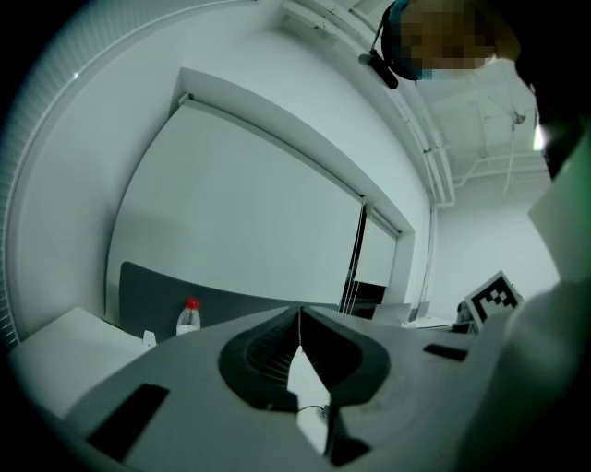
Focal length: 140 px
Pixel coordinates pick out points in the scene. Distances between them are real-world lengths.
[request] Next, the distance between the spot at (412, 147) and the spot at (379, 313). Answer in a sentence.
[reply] A straight line from the spot at (412, 147) to the spot at (379, 313) would be 201.9 centimeters long.
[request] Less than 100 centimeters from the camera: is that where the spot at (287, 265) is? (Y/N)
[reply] Y
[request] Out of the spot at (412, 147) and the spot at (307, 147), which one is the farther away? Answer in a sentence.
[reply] Between the spot at (412, 147) and the spot at (307, 147), the object deeper in the scene is the spot at (412, 147).
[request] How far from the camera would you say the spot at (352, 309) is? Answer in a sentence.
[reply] In this image, the depth of the spot at (352, 309) is roughly 107.2 centimeters.
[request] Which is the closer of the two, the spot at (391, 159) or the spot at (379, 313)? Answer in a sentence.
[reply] Comparing how far the spot at (391, 159) and the spot at (379, 313) are from the camera, the nearer is the spot at (379, 313).
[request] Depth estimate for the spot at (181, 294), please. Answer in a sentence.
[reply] The distance from the camera to the spot at (181, 294) is 30.8 centimeters.
